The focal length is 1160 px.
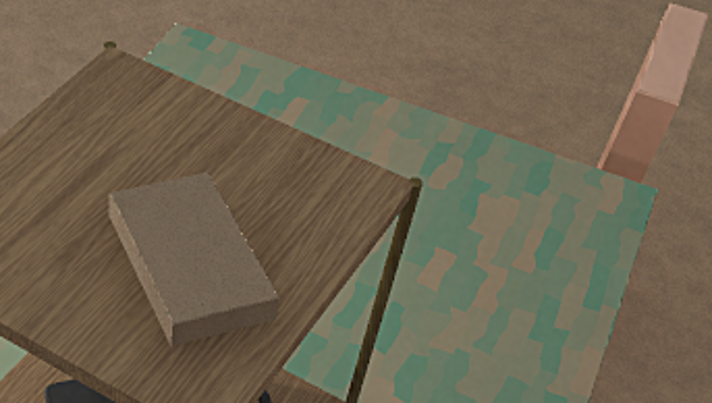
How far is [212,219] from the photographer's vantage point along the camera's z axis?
0.736 meters

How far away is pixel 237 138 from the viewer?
83.0 centimetres

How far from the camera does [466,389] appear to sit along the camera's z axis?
1394 millimetres

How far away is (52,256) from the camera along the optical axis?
2.355 ft

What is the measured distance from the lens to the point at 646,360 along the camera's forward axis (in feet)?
7.646

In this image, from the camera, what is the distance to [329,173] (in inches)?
32.25

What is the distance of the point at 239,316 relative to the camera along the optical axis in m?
0.693

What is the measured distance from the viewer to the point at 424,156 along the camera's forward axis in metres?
1.689
